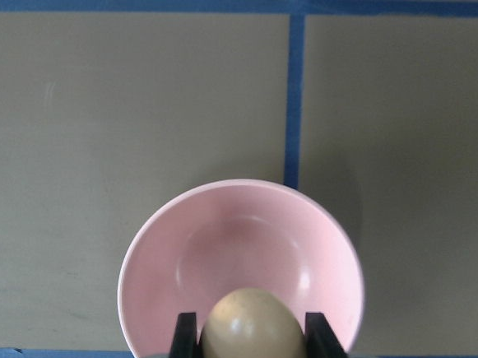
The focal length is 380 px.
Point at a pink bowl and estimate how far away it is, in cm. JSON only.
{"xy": [230, 234], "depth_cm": 23.4}
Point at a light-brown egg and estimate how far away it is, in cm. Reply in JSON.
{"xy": [252, 339], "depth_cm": 13.7}
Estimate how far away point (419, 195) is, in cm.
23.9
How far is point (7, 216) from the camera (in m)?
0.245
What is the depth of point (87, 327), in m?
0.256
